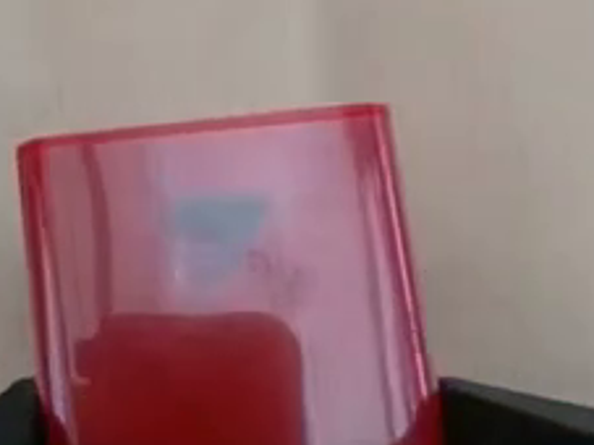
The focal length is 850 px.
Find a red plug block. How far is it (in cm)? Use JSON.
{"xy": [234, 362], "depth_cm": 9.5}
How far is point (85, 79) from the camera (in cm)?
13.9
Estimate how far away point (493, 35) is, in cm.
14.0
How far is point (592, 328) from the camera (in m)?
0.132
